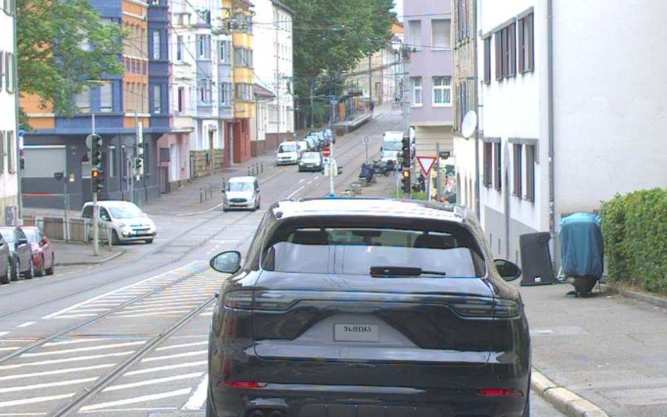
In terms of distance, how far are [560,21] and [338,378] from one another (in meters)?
37.4

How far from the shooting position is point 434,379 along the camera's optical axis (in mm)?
13231

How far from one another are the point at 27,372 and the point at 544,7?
1280 inches

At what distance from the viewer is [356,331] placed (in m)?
13.3

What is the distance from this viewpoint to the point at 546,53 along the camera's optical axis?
53.5 meters

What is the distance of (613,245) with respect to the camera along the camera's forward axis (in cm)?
3799

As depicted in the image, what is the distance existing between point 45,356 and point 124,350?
122cm

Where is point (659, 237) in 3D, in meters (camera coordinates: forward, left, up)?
(36.68, -5.12, -0.45)

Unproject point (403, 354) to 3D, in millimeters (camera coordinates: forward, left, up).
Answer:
(13260, -397, -821)

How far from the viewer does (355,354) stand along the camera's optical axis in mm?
13226

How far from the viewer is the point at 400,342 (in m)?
13.1

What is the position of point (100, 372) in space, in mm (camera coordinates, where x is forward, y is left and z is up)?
(22089, 2188, -1536)

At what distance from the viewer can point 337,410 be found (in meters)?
13.2

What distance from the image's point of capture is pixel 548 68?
52.9 meters

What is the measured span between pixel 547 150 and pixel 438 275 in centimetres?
4118

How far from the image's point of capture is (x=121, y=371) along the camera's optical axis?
2223 cm
